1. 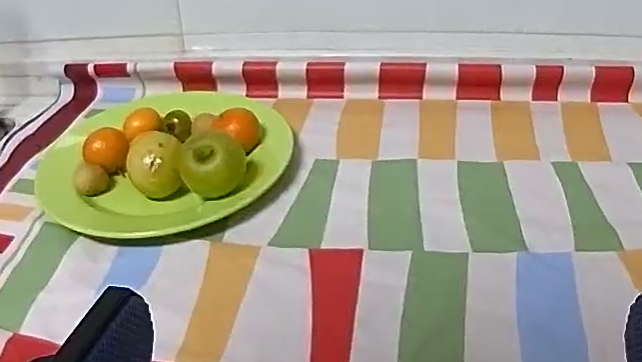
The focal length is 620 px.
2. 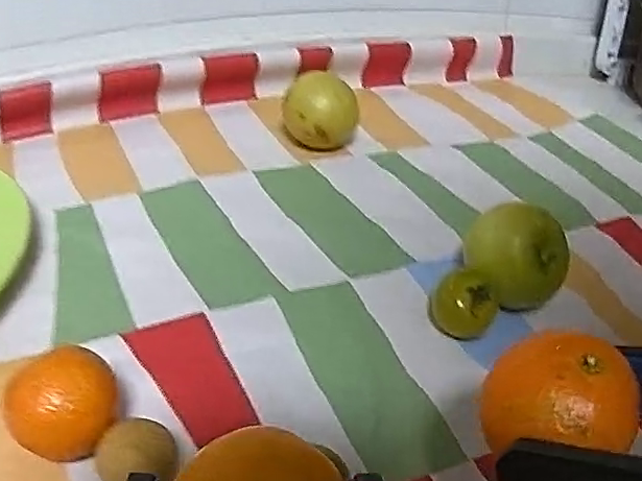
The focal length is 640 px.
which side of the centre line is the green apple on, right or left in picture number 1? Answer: Left.
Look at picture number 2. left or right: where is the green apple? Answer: Right.
